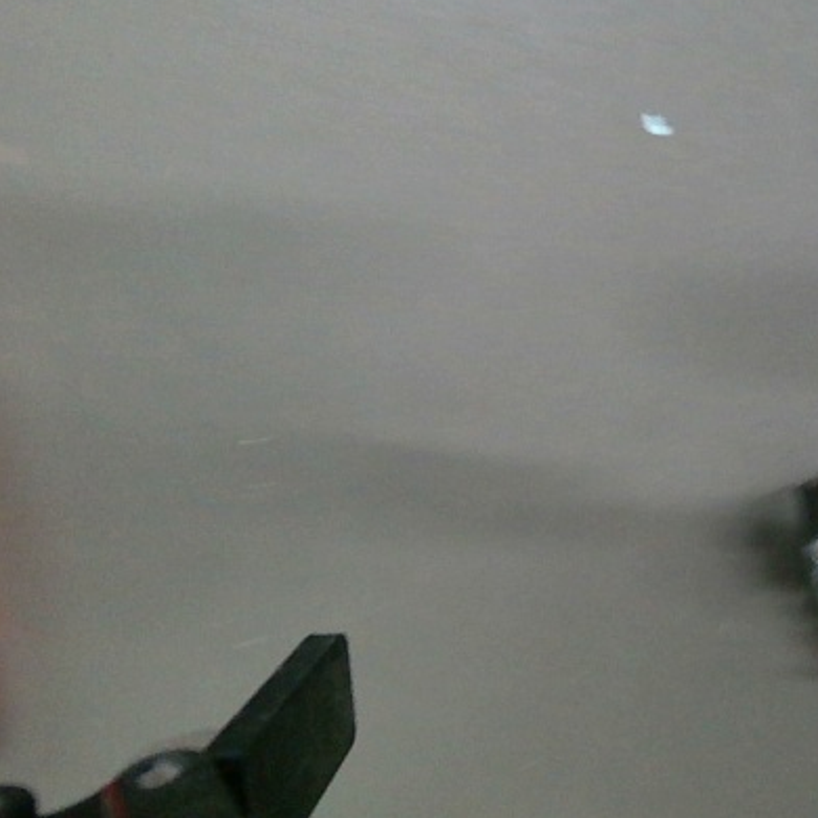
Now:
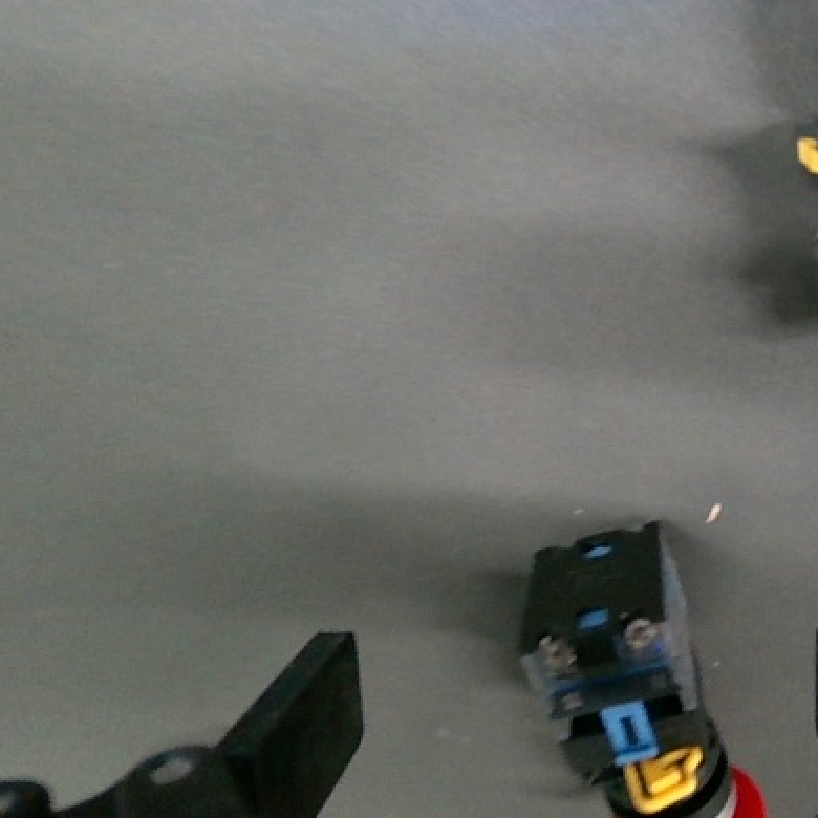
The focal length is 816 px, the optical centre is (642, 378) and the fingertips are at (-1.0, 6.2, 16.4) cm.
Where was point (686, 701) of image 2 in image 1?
out of view
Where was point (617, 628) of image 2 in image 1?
out of view
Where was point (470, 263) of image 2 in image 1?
[748, 297]
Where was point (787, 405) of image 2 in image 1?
out of view
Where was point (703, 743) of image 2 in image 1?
out of view
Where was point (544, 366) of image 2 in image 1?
[797, 361]
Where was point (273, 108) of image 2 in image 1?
[635, 206]
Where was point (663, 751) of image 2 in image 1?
out of view
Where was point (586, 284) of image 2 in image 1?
out of view
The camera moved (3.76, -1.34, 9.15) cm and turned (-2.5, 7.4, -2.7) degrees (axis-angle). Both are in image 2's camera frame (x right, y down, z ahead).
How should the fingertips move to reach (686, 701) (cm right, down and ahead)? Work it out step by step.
In image 1: out of view, so can't triangulate
Depth ≈ 16.2 cm
Right of the camera = (x - centre x) * depth / focal length = (686 - 642) * 16.2 / 816 = 0.9 cm
Down from the camera = (y - centre y) * depth / focal length = (701 - 378) * 16.2 / 816 = 6.4 cm
From the fingertips = (right, down, depth) - fingertips = (0.9, 6.4, 16.2) - (-1.0, 6.2, 16.4) = (1.9, 0.2, -0.2) cm
Between the fingers? yes
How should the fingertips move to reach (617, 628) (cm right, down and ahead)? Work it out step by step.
In image 1: out of view, so can't triangulate
Depth ≈ 15.5 cm
Right of the camera = (x - centre x) * depth / focal length = (617 - 642) * 15.5 / 816 = -0.5 cm
Down from the camera = (y - centre y) * depth / focal length = (628 - 378) * 15.5 / 816 = 4.7 cm
From the fingertips = (right, down, depth) - fingertips = (-0.5, 4.7, 15.5) - (-1.0, 6.2, 16.4) = (0.5, -1.5, -0.9) cm
Between the fingers? maybe
